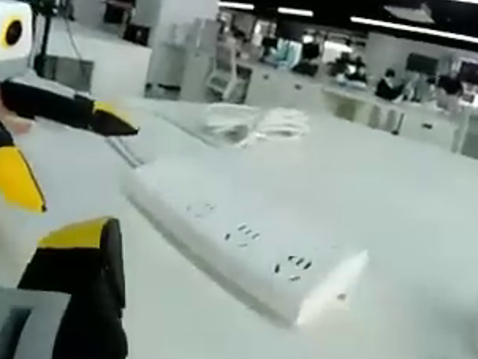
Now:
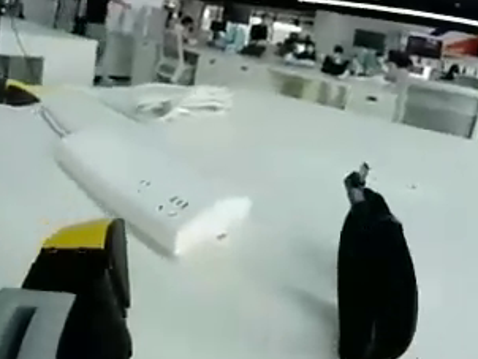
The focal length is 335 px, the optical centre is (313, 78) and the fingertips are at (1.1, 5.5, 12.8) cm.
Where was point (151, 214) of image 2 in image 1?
[262, 273]
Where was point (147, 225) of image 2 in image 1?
[252, 283]
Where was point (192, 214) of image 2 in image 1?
[317, 277]
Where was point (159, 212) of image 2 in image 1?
[276, 274]
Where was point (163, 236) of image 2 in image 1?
[282, 303]
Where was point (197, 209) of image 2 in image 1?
[322, 271]
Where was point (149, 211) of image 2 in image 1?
[260, 269]
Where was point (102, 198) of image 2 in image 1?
[183, 242]
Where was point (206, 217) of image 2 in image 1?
[330, 279]
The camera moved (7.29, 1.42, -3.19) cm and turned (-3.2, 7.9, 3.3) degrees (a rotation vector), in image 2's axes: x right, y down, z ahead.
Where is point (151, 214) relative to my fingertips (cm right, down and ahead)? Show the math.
In image 1: (262, 273)
Lens distortion: too large to triangulate
Estimated depth ≈ 21.3 cm
Right of the camera ≈ -12.0 cm
Down from the camera ≈ 10.1 cm
From the fingertips = (right, down, depth) − fingertips = (-12.0, 10.1, 21.3) − (1.1, 5.5, 12.8) = (-13.1, 4.6, 8.5) cm
If I closed now, would that point be between the fingertips? no
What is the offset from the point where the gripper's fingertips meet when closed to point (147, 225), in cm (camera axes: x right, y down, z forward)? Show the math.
In image 1: (252, 283)
Lens distortion: too large to triangulate
Estimated depth ≈ 20.8 cm
Right of the camera ≈ -12.2 cm
Down from the camera ≈ 10.9 cm
From the fingertips = (right, down, depth) − fingertips = (-12.2, 10.9, 20.8) − (1.1, 5.5, 12.8) = (-13.3, 5.4, 8.0) cm
If I closed now, would that point be between the fingertips? no
